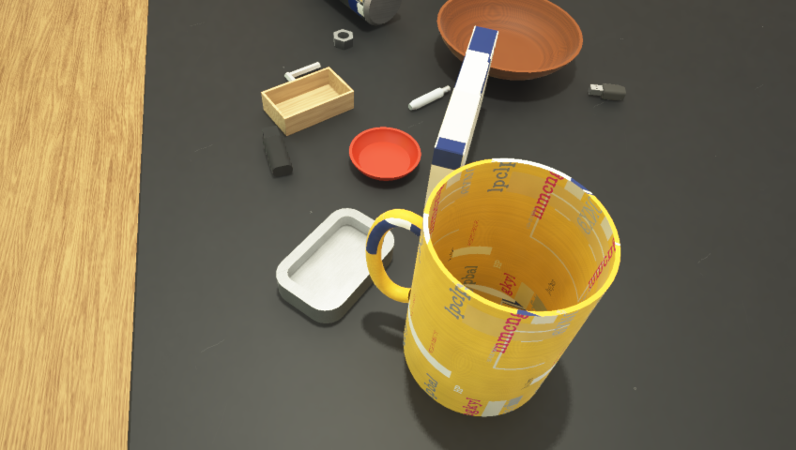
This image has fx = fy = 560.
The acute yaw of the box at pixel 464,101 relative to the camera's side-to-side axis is 75 deg.
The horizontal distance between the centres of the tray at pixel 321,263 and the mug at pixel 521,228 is 11.3 centimeters.
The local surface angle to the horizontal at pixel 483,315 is 90 deg.
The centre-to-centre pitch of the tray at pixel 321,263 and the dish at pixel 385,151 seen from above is 11.8 centimeters.
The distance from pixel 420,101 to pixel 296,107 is 11.5 centimeters.
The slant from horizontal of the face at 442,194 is 89 deg.
